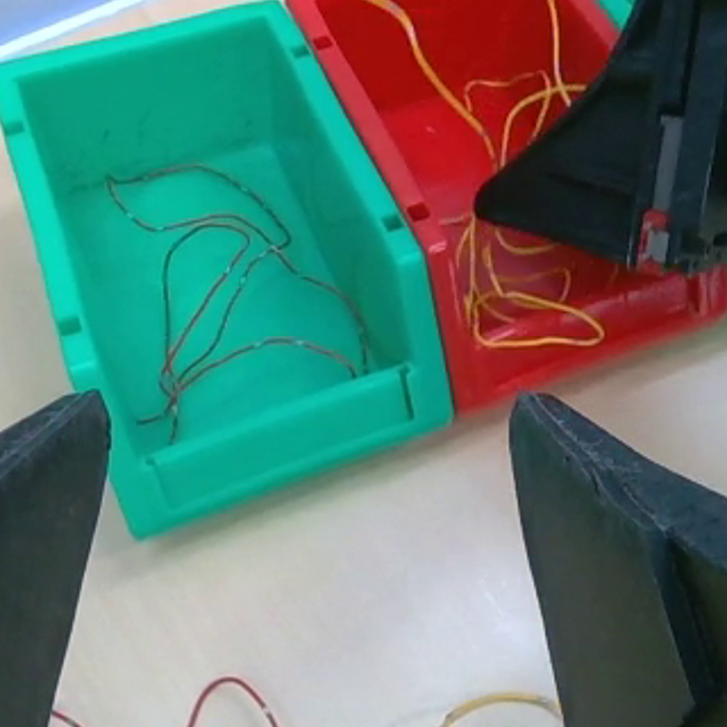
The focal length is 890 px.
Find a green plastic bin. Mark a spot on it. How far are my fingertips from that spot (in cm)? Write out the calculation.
Where the fingertips would meet: pixel (307, 409), depth: about 14.9 cm
Green plastic bin: pixel (223, 89), depth: about 36.7 cm
Forward = object depth - fingertip depth = 36.7 - 14.9 = 21.8 cm
Right of the fingertips: about -4.3 cm
Down from the fingertips: about -10.8 cm
Total distance = sqrt(forward^2 + right^2 + down^2) = sqrt(21.8^2 + (-4.3)^2 + (-10.8)^2) = 24.7 cm
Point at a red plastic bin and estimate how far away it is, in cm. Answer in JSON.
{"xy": [480, 17], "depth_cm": 38.2}
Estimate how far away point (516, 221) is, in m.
0.338
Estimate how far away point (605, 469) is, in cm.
10.5
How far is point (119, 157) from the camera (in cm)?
38.2
